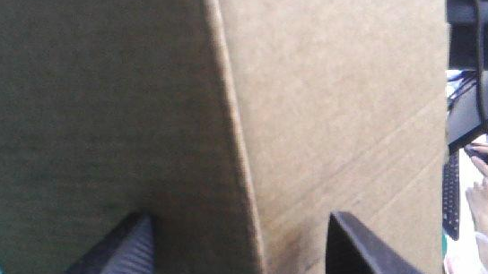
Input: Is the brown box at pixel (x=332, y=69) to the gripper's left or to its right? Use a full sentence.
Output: From the hand's current position, the brown box at pixel (x=332, y=69) is to the right.
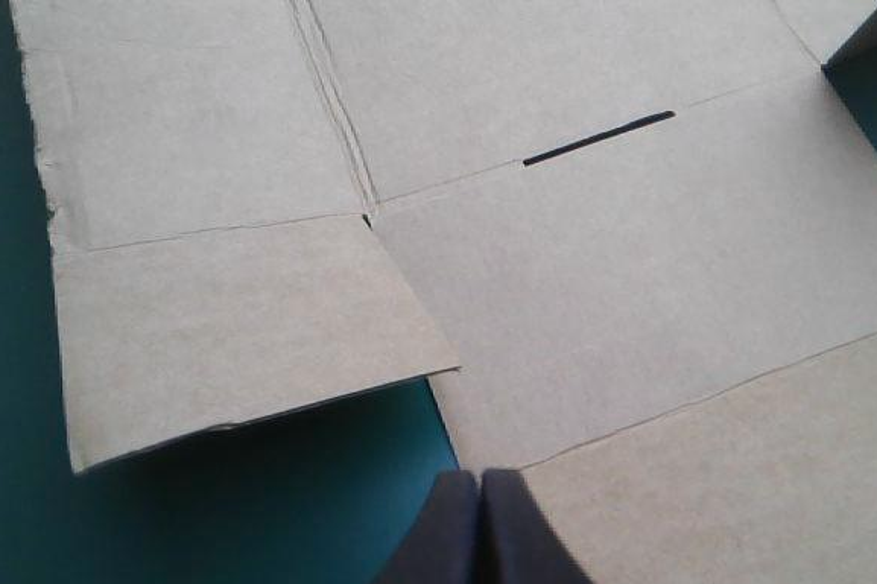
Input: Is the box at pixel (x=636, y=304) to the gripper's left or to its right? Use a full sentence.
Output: From the hand's current position, the box at pixel (x=636, y=304) is to the right.
